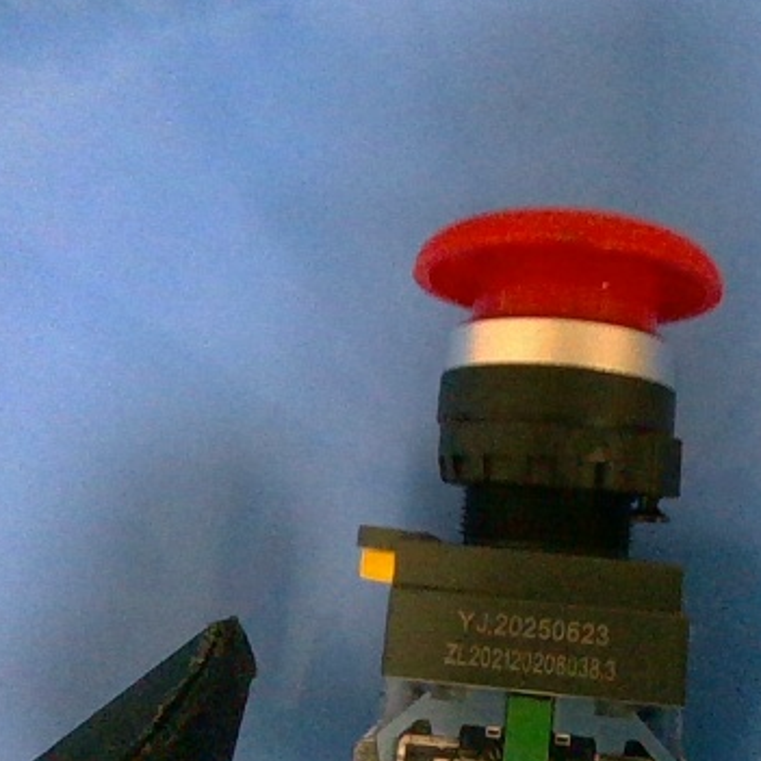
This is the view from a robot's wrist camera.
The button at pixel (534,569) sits 15 millimetres from the gripper's fingertips.
